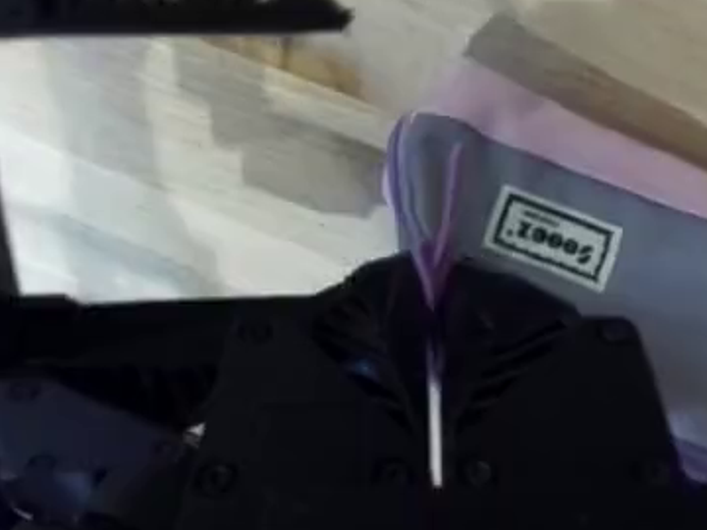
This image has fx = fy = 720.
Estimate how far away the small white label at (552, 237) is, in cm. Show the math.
Physical size ≈ 4.0 cm
Edges: (493, 215), (614, 261)
Size in the image = √((614 − 493)² + (261 − 215)²) = 129 px
Depth = focal length × physical size / size in the image = 720 × 4.0 / 129 = 22.3 cm
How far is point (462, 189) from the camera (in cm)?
21.6
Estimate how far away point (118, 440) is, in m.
0.215
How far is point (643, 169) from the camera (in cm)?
22.6
